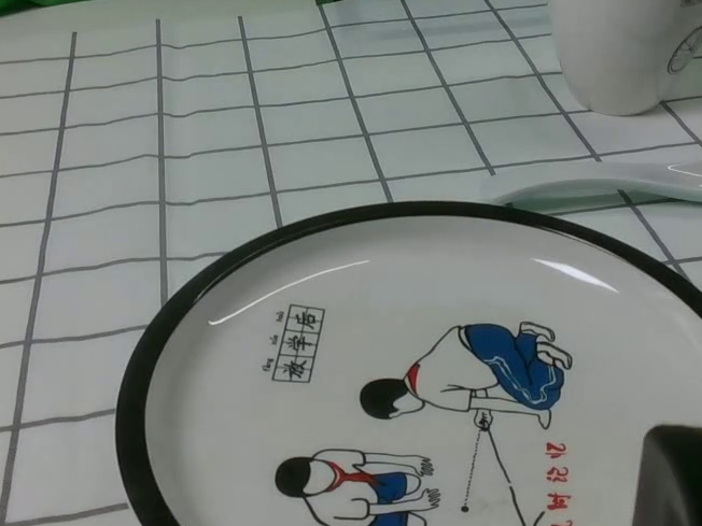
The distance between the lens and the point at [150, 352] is 30 cm.
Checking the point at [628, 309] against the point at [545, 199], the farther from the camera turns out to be the point at [545, 199].
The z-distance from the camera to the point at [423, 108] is 47 cm.
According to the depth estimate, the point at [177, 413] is 30 cm from the camera.
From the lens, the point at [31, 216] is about 41 cm away.
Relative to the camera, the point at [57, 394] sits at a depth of 32 cm.
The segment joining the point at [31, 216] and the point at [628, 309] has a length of 25 cm.
